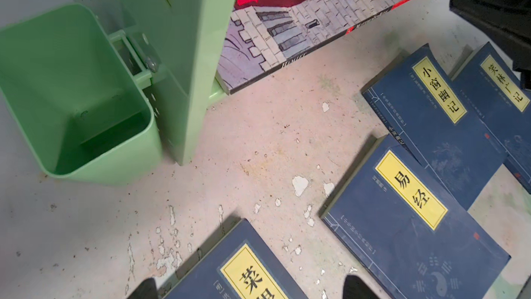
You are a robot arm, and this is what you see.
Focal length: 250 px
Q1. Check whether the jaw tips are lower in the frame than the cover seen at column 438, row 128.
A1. yes

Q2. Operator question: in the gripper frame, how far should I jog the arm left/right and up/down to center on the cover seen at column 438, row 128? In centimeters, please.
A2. right: 25.6, then down: 5.0

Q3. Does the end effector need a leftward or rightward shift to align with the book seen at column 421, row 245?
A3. right

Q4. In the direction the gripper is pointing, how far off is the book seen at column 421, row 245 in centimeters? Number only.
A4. 13.8

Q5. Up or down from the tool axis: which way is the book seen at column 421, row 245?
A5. down

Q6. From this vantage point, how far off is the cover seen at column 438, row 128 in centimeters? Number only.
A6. 33.8

